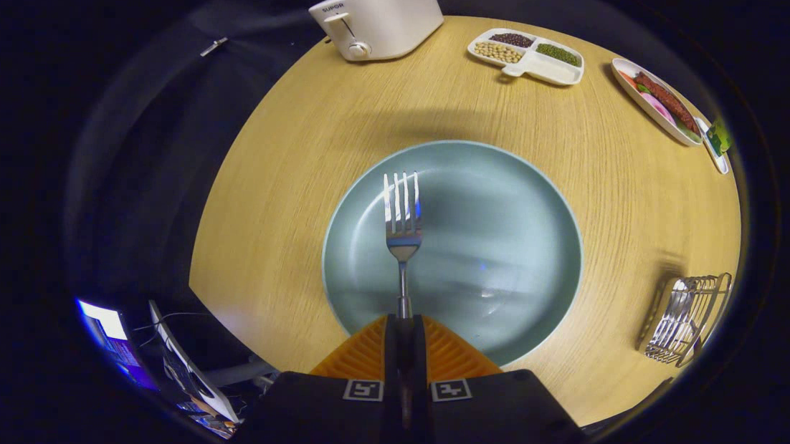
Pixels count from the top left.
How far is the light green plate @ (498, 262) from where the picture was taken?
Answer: 0.173 metres.
